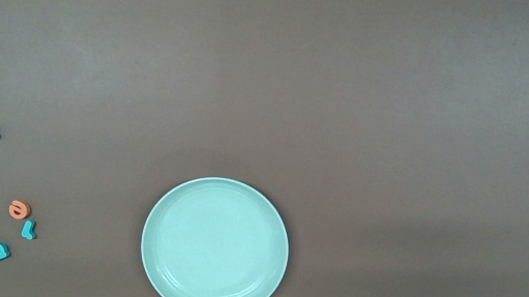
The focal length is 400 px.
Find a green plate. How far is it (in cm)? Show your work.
Location: (213, 238)
Edges: (142, 247), (288, 247)
Span in pixels = 288 - 142 = 146 px
Physical span: about 19.8 cm
Depth = focal length * physical span / span in pixels = 400 * 19.8 / 146 = 54.2 cm
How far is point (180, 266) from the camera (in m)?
0.563
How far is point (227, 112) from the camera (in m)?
0.531
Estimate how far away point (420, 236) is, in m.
0.555
